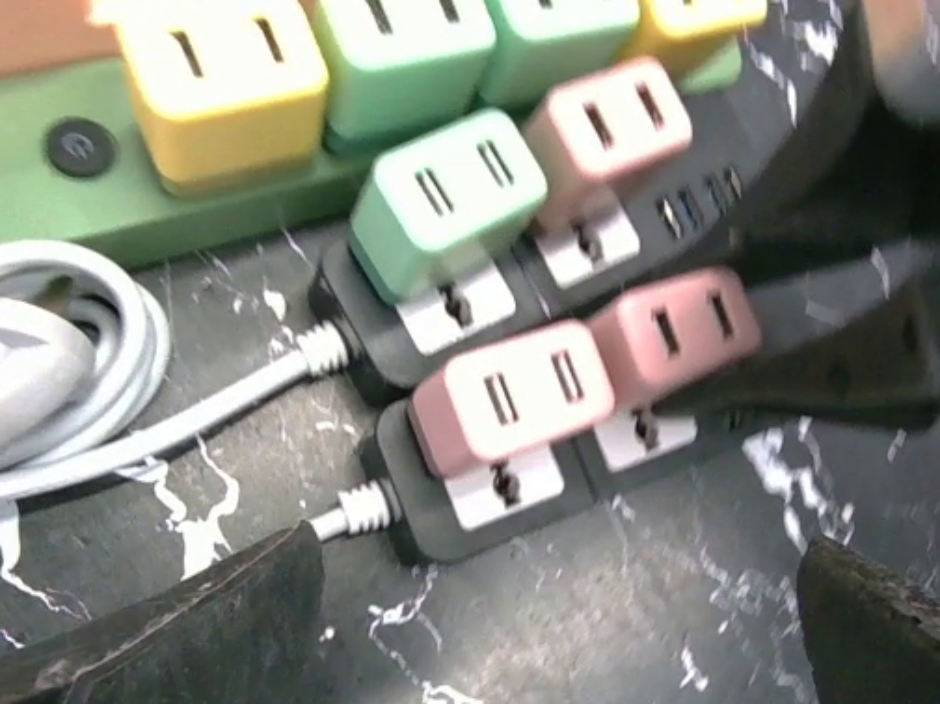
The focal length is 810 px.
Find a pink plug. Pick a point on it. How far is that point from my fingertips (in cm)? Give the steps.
Where the fingertips would meet: at (553, 551), depth: about 14.9 cm
Pink plug: at (676, 326), depth: about 21.0 cm
Ahead = object depth - fingertip depth = 21.0 - 14.9 = 6.1 cm
Right of the fingertips: about 3.1 cm
Down from the fingertips: about -5.1 cm
Straight-line distance = sqrt(ahead^2 + right^2 + down^2) = sqrt(6.1^2 + 3.1^2 + (-5.1)^2) = 8.5 cm
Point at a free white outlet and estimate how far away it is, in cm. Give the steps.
Location: (468, 306)
Edge pixels: (409, 333), (507, 285)
Size in pixels = sqrt((507 - 409)^2 + (333 - 285)^2) = 109 px
Physical size: about 3.3 cm
Distance from the camera = focal length * physical size / size in pixels = 810 * 3.3 / 109 = 24.5 cm
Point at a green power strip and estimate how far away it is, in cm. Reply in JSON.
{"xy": [112, 213], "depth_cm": 20.6}
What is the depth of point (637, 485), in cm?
25.7
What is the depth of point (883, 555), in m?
0.32
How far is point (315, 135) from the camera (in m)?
0.21
